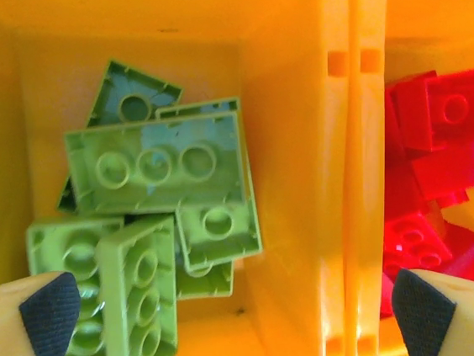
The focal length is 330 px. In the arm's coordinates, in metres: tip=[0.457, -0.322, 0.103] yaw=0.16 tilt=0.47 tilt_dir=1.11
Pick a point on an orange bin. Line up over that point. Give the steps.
Orange bin: at (302, 38)
Where the gripper would land: (204, 243)
Gap right in the image: about 0.028 m
Gap up in the image: about 0.074 m
Image right, in the arm's axes = (cos(yaw), sin(yaw)) = (cos(0.16), sin(0.16)) = (0.987, 0.159)
Image up, in the arm's axes = (-sin(yaw), cos(yaw)) = (-0.159, 0.987)
Move = gap right * image right + gap up * image up = 0.028 * (0.987, 0.159) + 0.074 * (-0.159, 0.987) = (0.016, 0.077) m
Goal = tip + move = (0.457, -0.322) + (0.016, 0.077) = (0.473, -0.245) m
Length of the move = sqrt(0.016^2 + 0.077^2) = 0.079 m
Lined up to begin with (within 0.02 m)? 0.079 >= 0.02, so no
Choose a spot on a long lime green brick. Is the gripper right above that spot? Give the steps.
Long lime green brick: at (137, 255)
Where the gripper would land: (204, 243)
Gap right in the image: about -0.026 m
Gap up in the image: about 0.003 m
Image right, in the arm's axes = (cos(yaw), sin(yaw)) = (cos(0.16), sin(0.16)) = (0.987, 0.159)
Image up, in the arm's axes = (-sin(yaw), cos(yaw)) = (-0.159, 0.987)
Move = gap right * image right + gap up * image up = -0.026 * (0.987, 0.159) + 0.003 * (-0.159, 0.987) = (-0.026, -0.001) m
Goal = tip + move = (0.457, -0.322) + (-0.026, -0.001) = (0.431, -0.323) m
Length of the move = sqrt((-0.026)^2 + (-0.001)^2) = 0.026 m
Lined up (within 0.02 m)? 0.026 >= 0.02, so no
